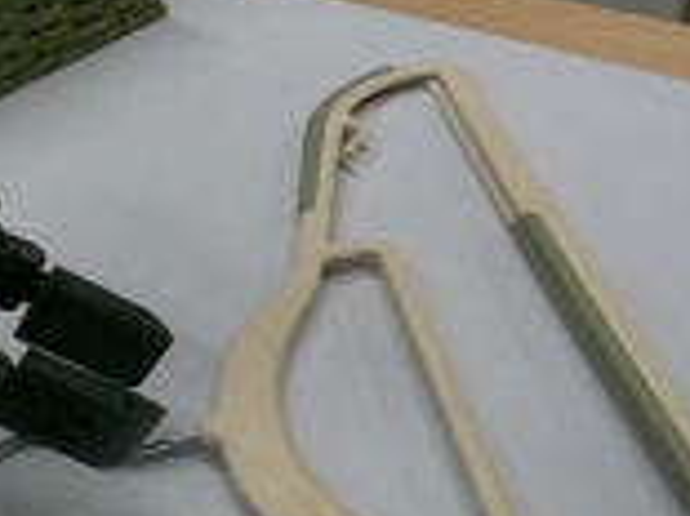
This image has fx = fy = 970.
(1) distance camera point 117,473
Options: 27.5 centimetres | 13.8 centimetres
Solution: 27.5 centimetres
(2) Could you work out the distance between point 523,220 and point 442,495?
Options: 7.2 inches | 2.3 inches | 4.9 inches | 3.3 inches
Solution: 4.9 inches
